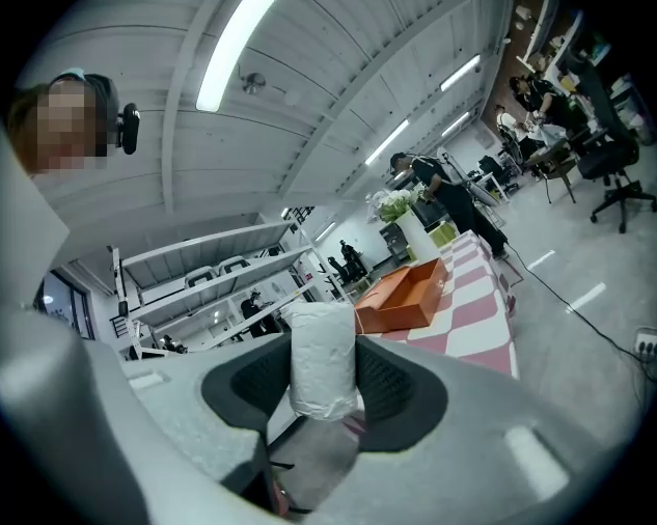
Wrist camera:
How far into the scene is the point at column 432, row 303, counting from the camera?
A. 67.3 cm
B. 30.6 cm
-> B.
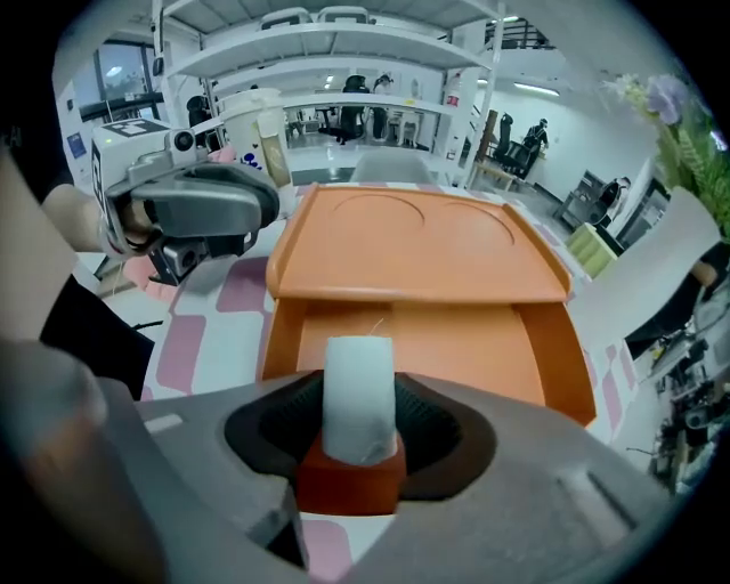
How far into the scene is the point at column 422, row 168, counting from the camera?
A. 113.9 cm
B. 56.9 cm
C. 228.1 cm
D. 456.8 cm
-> B.
